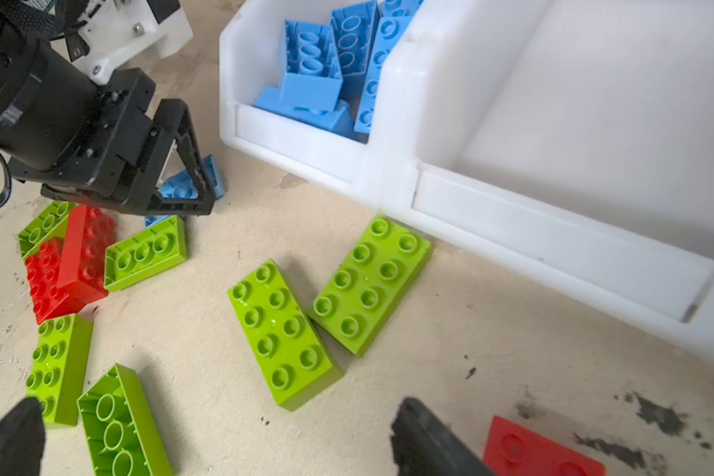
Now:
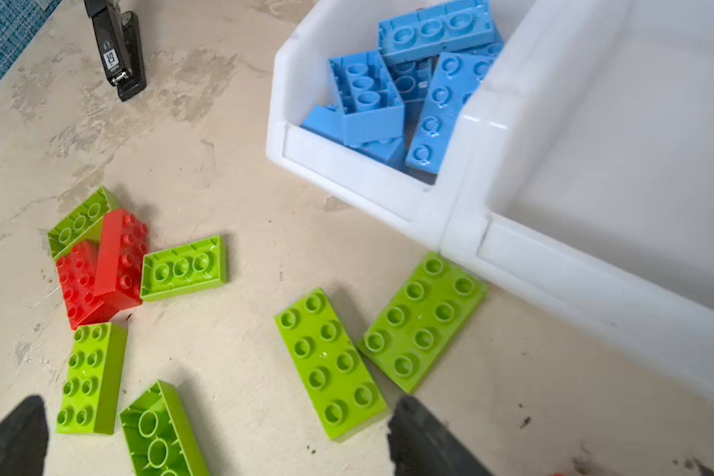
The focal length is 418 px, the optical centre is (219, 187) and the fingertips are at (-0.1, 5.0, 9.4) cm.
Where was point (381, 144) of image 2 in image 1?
[326, 114]
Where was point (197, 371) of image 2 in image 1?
[158, 355]
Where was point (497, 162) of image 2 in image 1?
[420, 109]
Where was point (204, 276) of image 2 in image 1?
[164, 257]
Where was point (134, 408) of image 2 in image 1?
[92, 394]
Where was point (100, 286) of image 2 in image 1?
[63, 278]
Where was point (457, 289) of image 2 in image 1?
[401, 247]
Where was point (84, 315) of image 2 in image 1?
[49, 309]
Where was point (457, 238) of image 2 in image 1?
[393, 192]
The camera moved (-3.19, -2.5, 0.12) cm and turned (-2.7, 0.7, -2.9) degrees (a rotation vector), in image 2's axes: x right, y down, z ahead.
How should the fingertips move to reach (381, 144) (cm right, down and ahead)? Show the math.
Same point in image 1: (326, 114)
Lens distortion: small
With the camera's turn undone = (326, 114) rotated by (2.7, -0.7, 2.9) degrees = (326, 99)
Parallax in x = 326 - 381 = -55 px
Pixels from centre = 326 - 219 = 107 px
Depth = (focal length * move right - pixels from centre * move ahead) / parallax = (418 * (-3.19) - 107 * 0.12) / (-55) = (-1333.42 - 12.84) / (-55) = -1346.26 / (-55) = 24.5 cm
Right of the camera = (x - centre x) * depth / focal length = (381 - 219) * 24.5 / 418 = 9.5 cm
Down from the camera = (y - centre y) * depth / focal length = (144 - 187) * 24.5 / 418 = -2.5 cm
From the fingertips = (right, down, depth) - fingertips = (9.5, -2.5, 24.5) - (-0.1, 5.0, 9.4) = (9.6, -7.5, 15.1) cm
Between the fingers? no
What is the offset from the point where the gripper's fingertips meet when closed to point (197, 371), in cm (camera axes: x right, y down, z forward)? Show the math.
Same point in image 1: (158, 355)
Lens distortion: small
With the camera's turn undone = (158, 355) rotated by (2.7, -0.7, 2.9) degrees = (146, 329)
Parallax in x = 146 - 197 = -51 px
Pixels from centre = 146 - 219 = -73 px
Depth = (focal length * move right - pixels from centre * move ahead) / parallax = (418 * (-3.19) - (-73) * 0.12) / (-51) = (-1333.42 - (-8.76)) / (-51) = -1324.66 / (-51) = 26.0 cm
Right of the camera: about -1.4 cm
Down from the camera: about 10.7 cm
From the fingertips = (right, down, depth) - fingertips = (-1.4, 10.7, 26.0) - (-0.1, 5.0, 9.4) = (-1.3, 5.7, 16.6) cm
Between the fingers? no
